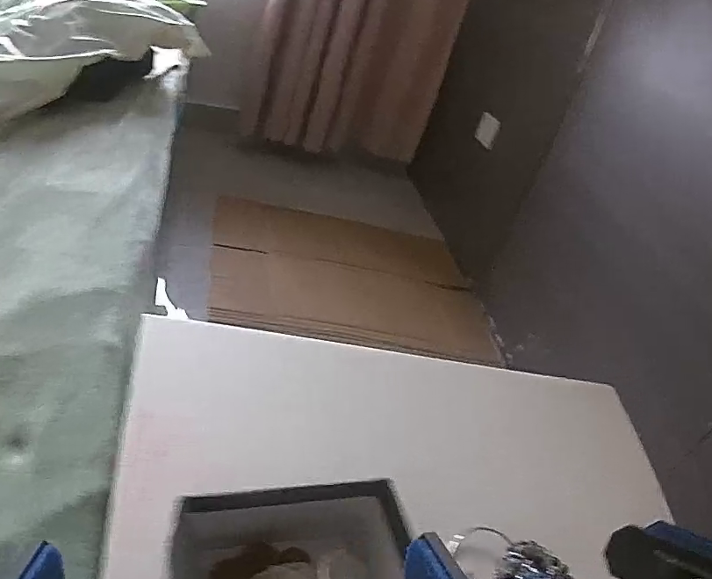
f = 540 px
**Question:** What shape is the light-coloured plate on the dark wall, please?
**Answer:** The plate on the wall is rectangular.

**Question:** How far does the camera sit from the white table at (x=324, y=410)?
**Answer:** Around 35 centimeters.

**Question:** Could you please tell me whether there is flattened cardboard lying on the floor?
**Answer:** Yes, there is.

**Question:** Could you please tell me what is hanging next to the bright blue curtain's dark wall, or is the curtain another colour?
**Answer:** The curtain is pinkish-brown, not blue.

